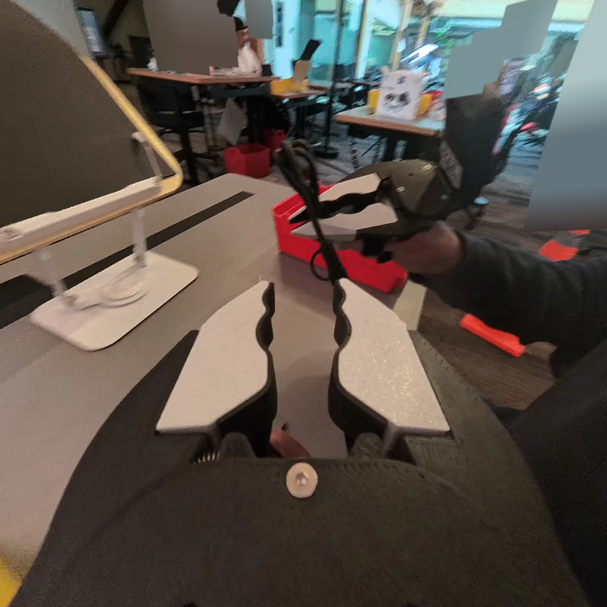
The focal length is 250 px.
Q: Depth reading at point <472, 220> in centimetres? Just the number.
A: 235.5
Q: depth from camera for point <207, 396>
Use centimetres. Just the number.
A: 6.9
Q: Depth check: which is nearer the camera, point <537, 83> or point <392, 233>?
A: point <392, 233>
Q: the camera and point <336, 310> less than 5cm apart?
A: nope
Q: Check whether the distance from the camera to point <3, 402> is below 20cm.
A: nope
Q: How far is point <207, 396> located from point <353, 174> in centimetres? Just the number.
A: 26.7
